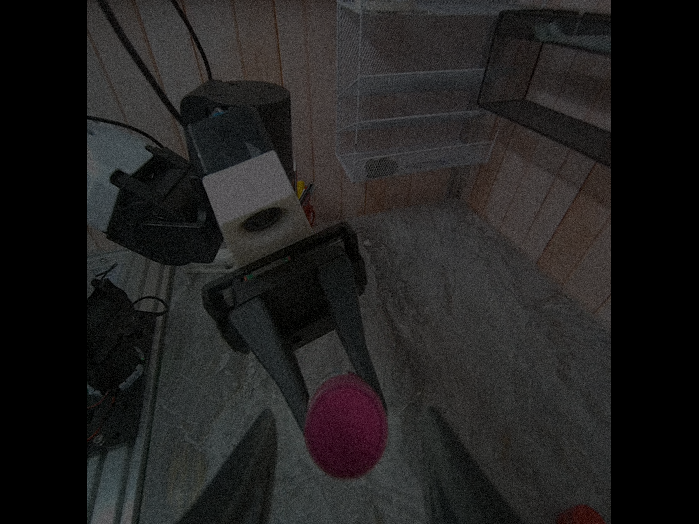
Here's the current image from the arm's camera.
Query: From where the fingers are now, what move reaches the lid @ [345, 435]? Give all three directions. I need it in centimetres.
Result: I can touch the lid @ [345, 435] with my fingertips by moving 0.3 cm to the left, 1.7 cm down and 0.8 cm forward.
